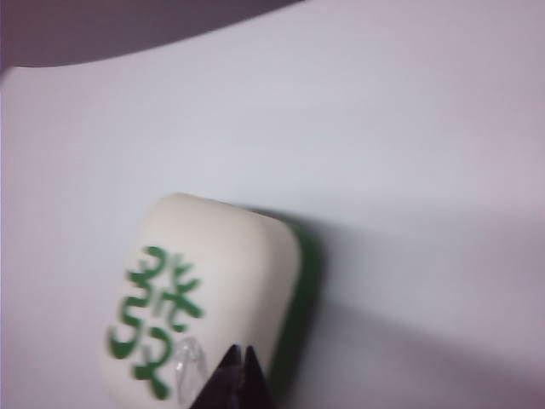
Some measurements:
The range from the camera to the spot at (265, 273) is 15.1 cm.
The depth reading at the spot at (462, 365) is 15.0 cm.
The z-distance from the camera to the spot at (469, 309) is 15.3 cm.
